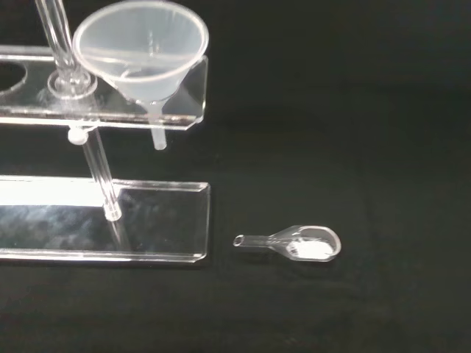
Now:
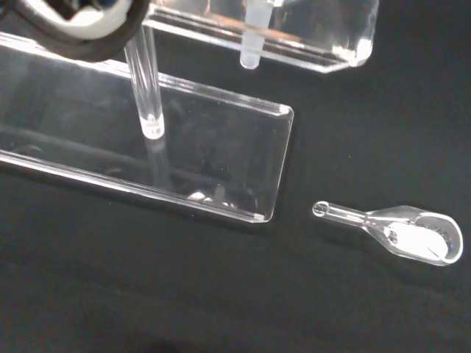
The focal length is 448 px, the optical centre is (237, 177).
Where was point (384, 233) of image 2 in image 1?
[287, 249]
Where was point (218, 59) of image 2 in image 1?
[153, 164]
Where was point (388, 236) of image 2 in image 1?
[290, 251]
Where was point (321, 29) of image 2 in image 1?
[179, 109]
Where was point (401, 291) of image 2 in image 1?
[305, 284]
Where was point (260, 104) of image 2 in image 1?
[186, 186]
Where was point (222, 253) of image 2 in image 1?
[175, 285]
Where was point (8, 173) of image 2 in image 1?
[13, 264]
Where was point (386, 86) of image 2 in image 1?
[270, 159]
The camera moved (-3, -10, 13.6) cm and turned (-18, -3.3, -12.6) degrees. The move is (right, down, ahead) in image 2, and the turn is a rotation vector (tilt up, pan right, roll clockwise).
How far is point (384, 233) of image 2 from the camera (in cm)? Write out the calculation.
In image 1: (287, 249)
Lens distortion: small
Without the rotation = (287, 249) rotated by (18, 3.3, 12.6) degrees = (312, 120)
Shift in y = 120 − 233 = -113 px
Pixels from centre = 120 − 177 = -57 px
Depth = (focal length × move down − pixels from centre × move ahead) / shift = (448 × (-10) − (-57) × 13.6) / (-113) = (-4480 − (-775.2)) / (-113) = -3704.8 / (-113) = 32.8 cm
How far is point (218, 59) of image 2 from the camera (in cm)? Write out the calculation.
In image 1: (153, 164)
Lens distortion: small
Without the rotation = (153, 164) rotated by (18, 3.3, 12.6) degrees = (196, 2)
Shift in y = 2 − 59 = -57 px
Pixels from centre = 2 − 177 = -175 px
Depth = (focal length × move down − pixels from centre × move ahead) / shift = (448 × (-10) − (-175) × 13.6) / (-57) = (-4480 − (-2380)) / (-57) = -2100 / (-57) = 36.8 cm
